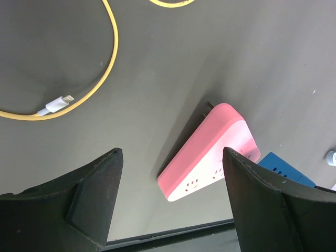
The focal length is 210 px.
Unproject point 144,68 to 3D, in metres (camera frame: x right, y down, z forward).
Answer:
(-0.023, -0.053, 0.185)

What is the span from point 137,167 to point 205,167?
0.260ft

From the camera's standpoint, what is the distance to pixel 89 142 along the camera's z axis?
19.7 cm

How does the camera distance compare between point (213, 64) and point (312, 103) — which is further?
point (312, 103)

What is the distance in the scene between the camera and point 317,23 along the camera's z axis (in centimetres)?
25.8

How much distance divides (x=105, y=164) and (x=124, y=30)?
4.26 inches

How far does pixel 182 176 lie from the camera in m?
0.23

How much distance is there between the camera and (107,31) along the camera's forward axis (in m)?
0.16

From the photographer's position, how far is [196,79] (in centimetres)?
21.7

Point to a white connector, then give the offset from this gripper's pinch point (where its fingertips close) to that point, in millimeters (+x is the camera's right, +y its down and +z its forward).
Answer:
[57,103], offset (-89, -37, 9)

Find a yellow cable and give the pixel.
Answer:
[102,80]

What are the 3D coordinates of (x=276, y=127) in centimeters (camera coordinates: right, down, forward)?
(17.7, 0.2, 33.9)

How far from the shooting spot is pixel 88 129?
7.49 inches

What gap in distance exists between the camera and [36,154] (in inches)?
7.06

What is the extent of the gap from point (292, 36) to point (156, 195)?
0.27 meters

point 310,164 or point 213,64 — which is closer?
point 213,64

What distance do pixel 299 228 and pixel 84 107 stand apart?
0.17 meters

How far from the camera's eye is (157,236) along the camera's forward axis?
35.5 cm

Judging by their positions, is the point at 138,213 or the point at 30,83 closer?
the point at 30,83
